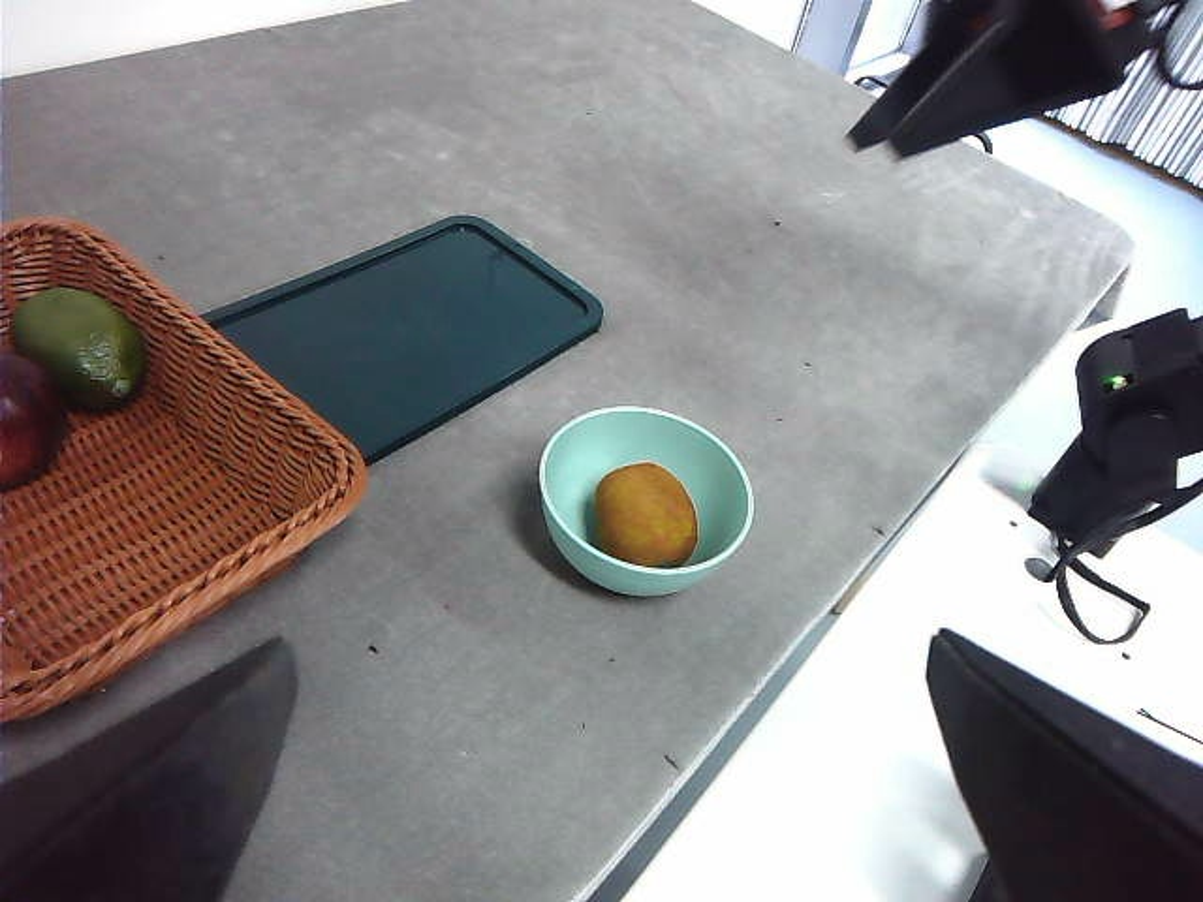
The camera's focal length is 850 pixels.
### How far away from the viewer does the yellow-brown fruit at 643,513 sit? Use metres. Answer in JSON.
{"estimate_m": 0.46}

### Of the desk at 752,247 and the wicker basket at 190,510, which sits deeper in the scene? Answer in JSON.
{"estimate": "desk"}

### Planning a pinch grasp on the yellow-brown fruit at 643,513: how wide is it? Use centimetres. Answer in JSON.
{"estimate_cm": 6}

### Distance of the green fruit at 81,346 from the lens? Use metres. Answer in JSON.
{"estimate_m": 0.45}

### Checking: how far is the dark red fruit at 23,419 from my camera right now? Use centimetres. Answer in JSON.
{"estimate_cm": 42}

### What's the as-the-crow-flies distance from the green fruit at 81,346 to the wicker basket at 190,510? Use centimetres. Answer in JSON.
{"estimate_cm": 10}

